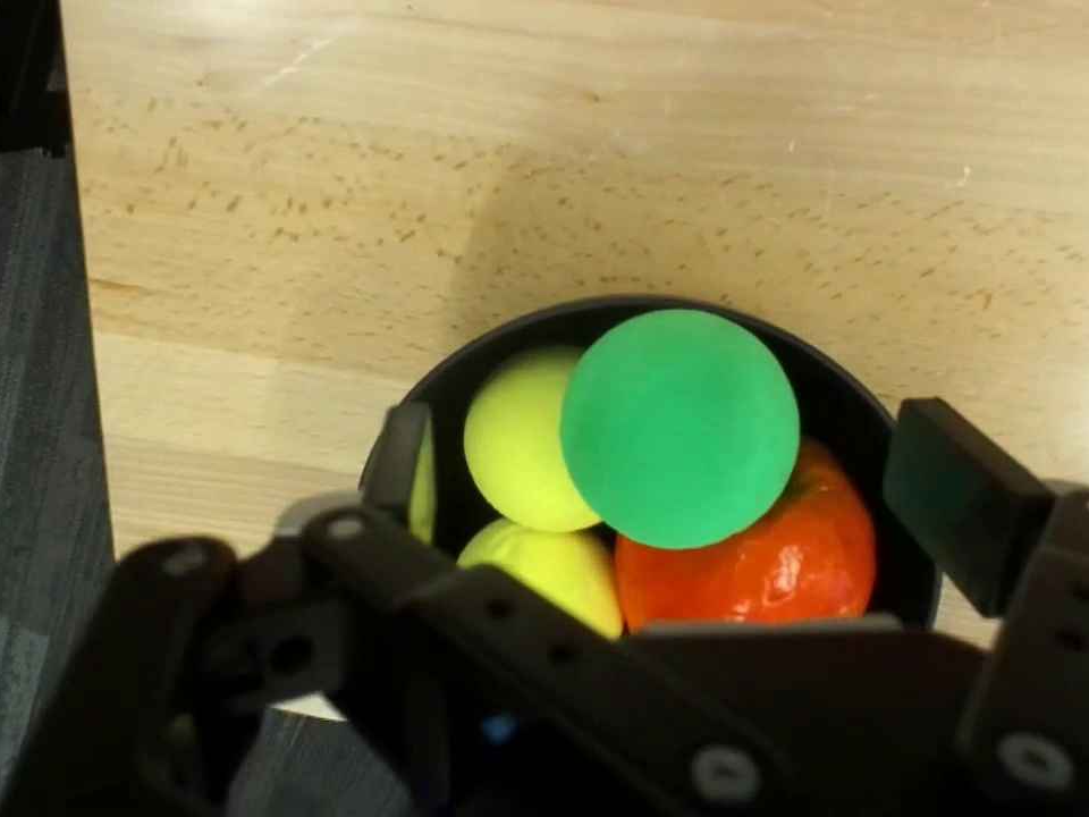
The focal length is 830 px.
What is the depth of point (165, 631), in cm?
9.0
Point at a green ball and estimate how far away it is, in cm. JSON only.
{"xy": [681, 412], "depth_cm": 19.0}
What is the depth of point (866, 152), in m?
0.256
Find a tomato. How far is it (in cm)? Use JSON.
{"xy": [787, 571], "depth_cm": 21.8}
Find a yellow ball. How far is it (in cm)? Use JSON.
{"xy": [509, 435], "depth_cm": 23.4}
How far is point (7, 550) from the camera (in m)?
1.322
